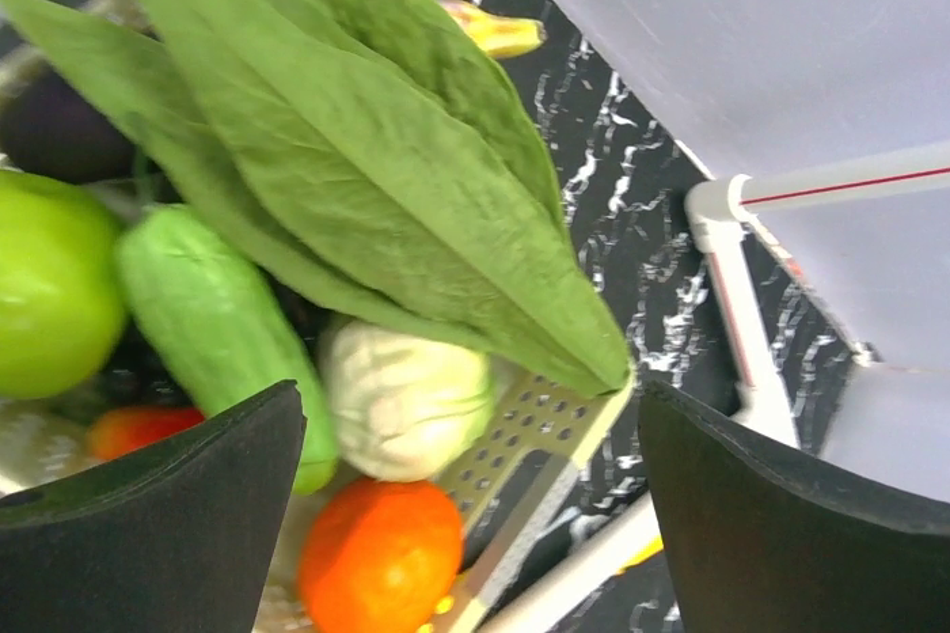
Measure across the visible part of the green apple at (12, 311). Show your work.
Actual size ≈ 7.5 cm
Edges: (12, 171), (12, 397)
Apparent size = 397 - 171 = 226 px
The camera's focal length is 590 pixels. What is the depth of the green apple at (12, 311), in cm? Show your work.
Depth = focal length × actual size / apparent size = 590 × 7.5 / 226 = 19.6 cm
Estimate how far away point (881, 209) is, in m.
0.425
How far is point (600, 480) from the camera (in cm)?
41.6
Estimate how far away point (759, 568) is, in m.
0.084
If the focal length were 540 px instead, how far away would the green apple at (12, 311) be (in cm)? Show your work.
Depth = focal length × actual size / apparent size = 540 × 7.5 / 226 = 17.9 cm
